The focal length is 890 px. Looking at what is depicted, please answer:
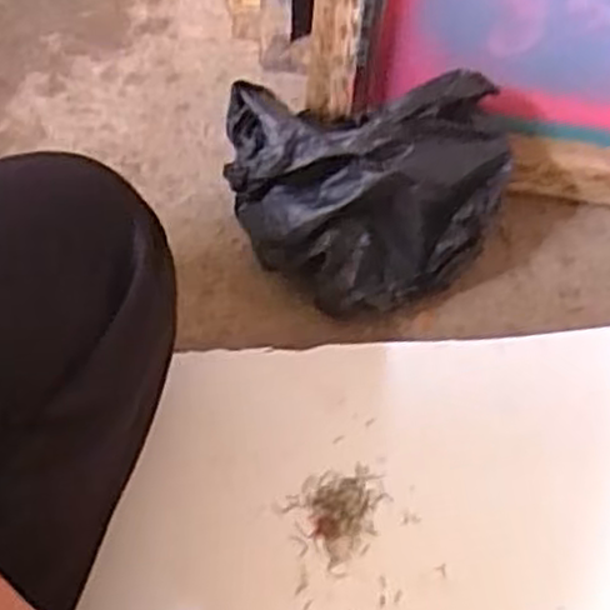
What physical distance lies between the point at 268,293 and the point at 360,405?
0.120 m

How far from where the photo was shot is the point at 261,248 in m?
0.671

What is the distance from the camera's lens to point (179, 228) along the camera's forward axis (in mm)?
719

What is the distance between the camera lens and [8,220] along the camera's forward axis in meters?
0.493

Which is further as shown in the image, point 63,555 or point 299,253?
point 299,253

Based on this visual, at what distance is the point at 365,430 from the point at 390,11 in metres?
0.307

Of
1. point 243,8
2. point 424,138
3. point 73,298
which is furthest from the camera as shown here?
point 243,8

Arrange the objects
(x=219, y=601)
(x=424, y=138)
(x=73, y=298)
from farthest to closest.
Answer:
(x=424, y=138)
(x=219, y=601)
(x=73, y=298)

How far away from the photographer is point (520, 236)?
71.8 cm

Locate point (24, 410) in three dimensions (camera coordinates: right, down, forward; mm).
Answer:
(-148, 56, 467)

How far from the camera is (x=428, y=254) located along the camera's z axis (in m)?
0.665

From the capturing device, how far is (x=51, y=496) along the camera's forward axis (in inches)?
19.26

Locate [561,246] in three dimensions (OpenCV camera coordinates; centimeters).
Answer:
(20.5, -4.5, 71.6)

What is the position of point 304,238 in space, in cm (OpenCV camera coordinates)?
(0.0, -4.8, 65.5)

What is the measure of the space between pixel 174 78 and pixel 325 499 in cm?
40.0

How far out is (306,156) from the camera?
620mm

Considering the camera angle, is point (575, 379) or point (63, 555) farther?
point (575, 379)

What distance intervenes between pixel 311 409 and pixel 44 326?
0.220m

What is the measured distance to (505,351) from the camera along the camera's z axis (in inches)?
25.99

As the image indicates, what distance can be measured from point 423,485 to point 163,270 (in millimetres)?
230

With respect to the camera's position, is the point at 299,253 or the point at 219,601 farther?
the point at 299,253

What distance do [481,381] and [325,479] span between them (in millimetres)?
136

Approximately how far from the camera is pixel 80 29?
0.815 meters
